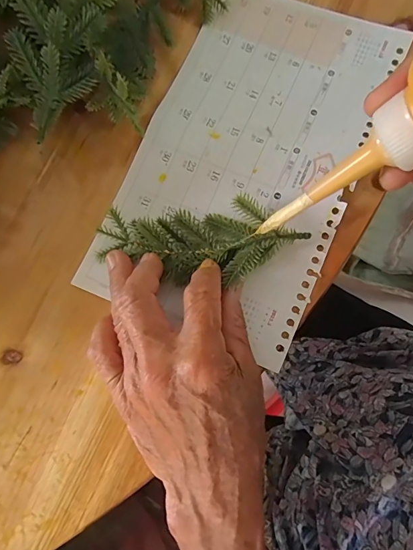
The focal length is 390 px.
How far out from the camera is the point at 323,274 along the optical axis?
240 millimetres

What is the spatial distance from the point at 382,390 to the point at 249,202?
0.225 meters

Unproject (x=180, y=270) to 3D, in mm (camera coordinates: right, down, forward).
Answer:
(-16, -2, 239)

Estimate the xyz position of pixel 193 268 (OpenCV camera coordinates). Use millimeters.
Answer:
(-8, -3, 239)

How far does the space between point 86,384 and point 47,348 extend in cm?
3.4

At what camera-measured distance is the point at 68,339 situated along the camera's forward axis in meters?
0.241

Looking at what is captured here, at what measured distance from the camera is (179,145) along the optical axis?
26.4 cm

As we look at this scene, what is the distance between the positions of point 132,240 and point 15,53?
12.5cm

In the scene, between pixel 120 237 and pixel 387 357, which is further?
pixel 387 357

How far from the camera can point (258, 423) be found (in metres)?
0.193

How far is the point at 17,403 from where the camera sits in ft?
0.765

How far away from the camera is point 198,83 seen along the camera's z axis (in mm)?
278

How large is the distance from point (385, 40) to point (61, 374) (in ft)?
1.007

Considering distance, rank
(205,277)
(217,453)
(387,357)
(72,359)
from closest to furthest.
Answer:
(217,453) < (205,277) < (72,359) < (387,357)

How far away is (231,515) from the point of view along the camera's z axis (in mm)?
183

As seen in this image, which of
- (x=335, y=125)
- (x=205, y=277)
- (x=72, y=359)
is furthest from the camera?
(x=335, y=125)

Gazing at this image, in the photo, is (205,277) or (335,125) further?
(335,125)

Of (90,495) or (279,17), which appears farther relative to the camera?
(279,17)

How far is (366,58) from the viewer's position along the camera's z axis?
0.273 meters

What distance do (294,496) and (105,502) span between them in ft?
0.733

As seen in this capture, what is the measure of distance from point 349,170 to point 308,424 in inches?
11.04

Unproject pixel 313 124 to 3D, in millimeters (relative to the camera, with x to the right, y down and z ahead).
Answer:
(72, -99, 263)

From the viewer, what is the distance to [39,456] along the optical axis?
0.223 meters
